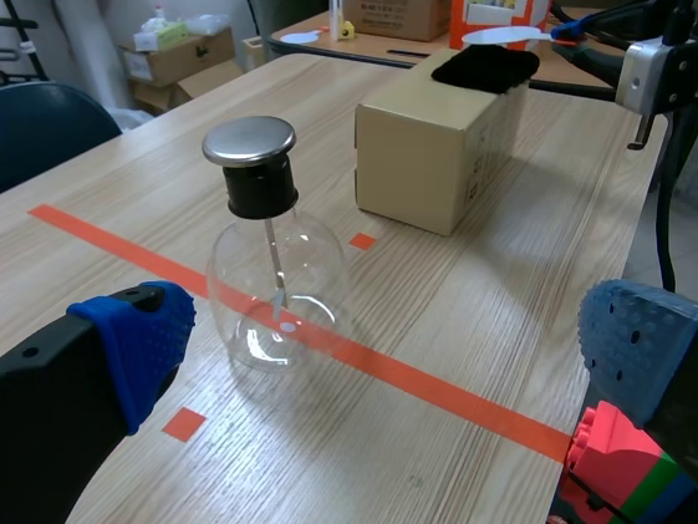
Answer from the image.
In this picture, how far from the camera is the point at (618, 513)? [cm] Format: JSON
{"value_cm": 25.5}

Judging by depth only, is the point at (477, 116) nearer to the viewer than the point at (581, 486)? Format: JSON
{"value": false}

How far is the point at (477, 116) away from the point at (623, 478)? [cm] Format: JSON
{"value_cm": 27.3}

